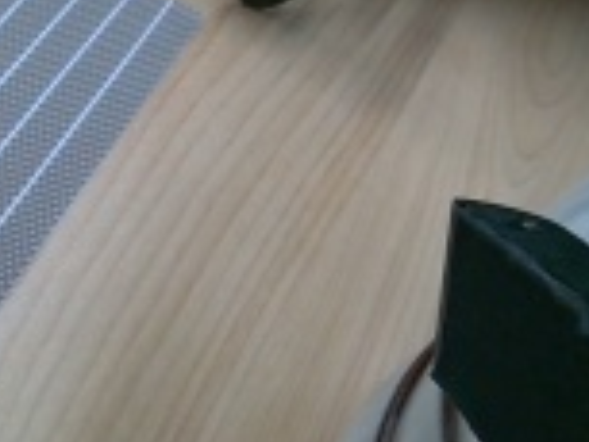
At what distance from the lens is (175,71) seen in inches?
10.38

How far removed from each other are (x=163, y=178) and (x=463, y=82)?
0.130m

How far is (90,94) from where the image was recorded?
0.805 feet

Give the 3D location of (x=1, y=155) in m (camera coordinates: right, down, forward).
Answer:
(-0.081, -0.018, 0.222)

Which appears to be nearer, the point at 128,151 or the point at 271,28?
the point at 128,151

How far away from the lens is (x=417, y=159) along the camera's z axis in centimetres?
28.9

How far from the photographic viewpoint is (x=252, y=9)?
29.1cm

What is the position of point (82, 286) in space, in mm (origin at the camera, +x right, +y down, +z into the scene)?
(-56, 17, 214)

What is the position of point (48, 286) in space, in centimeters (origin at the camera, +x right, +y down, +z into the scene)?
(-6.4, 1.7, 20.9)

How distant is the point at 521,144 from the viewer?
31.4 cm

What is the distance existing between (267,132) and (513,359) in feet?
0.603

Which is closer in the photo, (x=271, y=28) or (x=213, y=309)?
(x=213, y=309)

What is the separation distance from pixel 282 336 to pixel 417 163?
0.086m

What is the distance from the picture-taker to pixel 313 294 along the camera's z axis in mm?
245

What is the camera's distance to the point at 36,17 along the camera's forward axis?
0.251m

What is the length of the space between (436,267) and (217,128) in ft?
0.262

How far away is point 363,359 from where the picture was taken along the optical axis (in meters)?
0.241

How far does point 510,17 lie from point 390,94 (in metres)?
0.080

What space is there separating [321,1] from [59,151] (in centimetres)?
12.4

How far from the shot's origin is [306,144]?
27.2 centimetres
